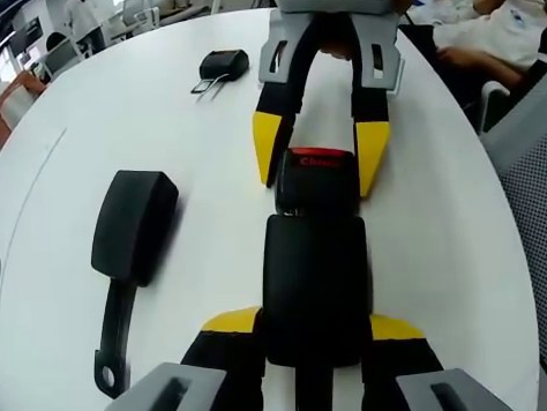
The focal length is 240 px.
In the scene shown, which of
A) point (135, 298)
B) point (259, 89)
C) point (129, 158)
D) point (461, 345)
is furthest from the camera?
point (259, 89)

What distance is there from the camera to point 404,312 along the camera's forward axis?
0.114m

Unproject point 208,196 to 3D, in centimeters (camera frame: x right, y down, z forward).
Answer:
(-4.6, -0.6, 17.0)

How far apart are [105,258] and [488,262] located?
0.830 feet

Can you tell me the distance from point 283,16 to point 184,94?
15.8cm

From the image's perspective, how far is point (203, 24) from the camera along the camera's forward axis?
437 mm

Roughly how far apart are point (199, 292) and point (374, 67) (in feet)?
0.592

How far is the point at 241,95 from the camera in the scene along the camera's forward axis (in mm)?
235

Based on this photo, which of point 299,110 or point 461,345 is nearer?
point 461,345

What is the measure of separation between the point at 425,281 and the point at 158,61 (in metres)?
0.466

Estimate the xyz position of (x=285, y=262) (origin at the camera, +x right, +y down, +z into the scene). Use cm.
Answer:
(0.5, 2.6, 10.8)

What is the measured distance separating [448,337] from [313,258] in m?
0.097

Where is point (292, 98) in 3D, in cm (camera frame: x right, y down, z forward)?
(1.1, -7.1, 15.2)

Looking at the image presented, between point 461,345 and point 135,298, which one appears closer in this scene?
point 461,345

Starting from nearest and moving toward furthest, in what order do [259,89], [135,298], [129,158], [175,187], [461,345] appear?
[461,345]
[135,298]
[175,187]
[129,158]
[259,89]

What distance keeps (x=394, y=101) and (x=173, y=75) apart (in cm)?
28.7

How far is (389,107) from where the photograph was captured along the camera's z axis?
0.206m

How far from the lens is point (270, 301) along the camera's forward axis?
0.331 feet

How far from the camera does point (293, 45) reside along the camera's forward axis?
0.471ft

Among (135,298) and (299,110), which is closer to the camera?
(135,298)

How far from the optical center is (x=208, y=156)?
19.1 centimetres

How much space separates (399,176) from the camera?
0.162 meters

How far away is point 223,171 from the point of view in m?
0.181
